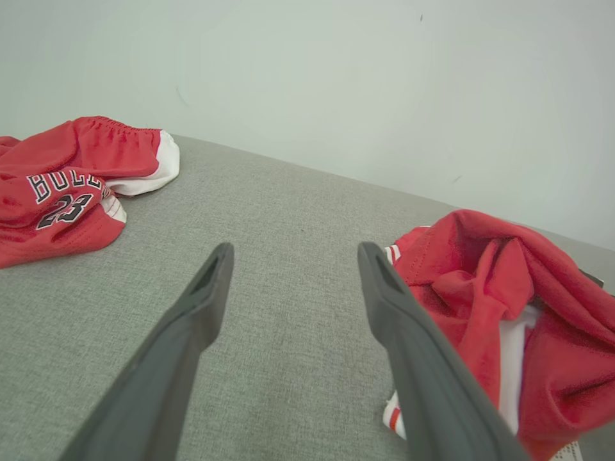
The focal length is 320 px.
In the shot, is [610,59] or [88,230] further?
[610,59]

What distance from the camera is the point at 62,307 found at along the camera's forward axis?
178 millimetres

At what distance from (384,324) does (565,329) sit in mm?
170

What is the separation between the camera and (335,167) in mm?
620

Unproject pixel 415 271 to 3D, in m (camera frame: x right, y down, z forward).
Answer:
(0.075, 0.028, 0.224)

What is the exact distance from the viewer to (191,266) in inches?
8.79

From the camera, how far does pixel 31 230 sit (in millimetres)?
194

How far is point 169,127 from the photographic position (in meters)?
0.59

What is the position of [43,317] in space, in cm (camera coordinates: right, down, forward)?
(-15.4, 5.1, 17.1)

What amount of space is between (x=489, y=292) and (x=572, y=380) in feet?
0.20

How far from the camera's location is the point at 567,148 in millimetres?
580

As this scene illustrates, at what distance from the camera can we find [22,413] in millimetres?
136

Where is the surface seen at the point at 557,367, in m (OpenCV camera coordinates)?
(0.135, 0.074, 0.173)

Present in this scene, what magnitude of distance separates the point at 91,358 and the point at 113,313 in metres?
0.03

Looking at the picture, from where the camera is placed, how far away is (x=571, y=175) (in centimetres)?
60.4

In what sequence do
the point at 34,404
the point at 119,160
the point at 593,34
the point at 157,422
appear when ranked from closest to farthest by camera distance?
the point at 157,422, the point at 34,404, the point at 119,160, the point at 593,34

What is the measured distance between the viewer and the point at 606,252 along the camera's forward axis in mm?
470

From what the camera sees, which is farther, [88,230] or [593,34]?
[593,34]

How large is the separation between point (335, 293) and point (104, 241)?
17.3 centimetres

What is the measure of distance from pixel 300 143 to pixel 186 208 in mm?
368

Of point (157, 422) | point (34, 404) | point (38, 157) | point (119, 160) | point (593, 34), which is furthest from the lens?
point (593, 34)

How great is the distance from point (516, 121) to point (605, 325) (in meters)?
0.51

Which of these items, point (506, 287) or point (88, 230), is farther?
point (88, 230)
